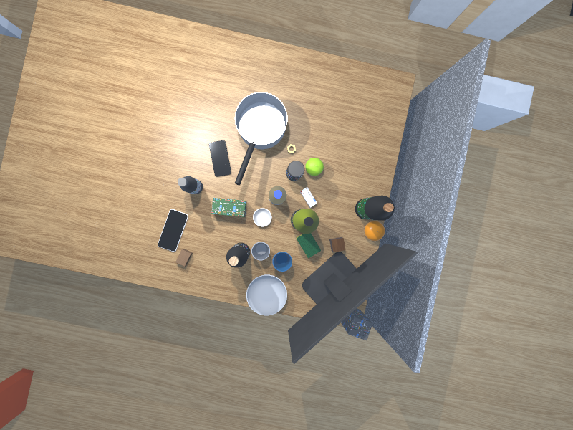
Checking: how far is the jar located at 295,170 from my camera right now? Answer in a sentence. The distance from the camera to the jar located at 295,170 is 5 ft.
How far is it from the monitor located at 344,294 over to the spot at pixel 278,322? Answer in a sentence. The estimated distance from the spot at pixel 278,322 to the monitor located at 344,294 is 4 ft.
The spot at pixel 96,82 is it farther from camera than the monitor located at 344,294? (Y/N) Y
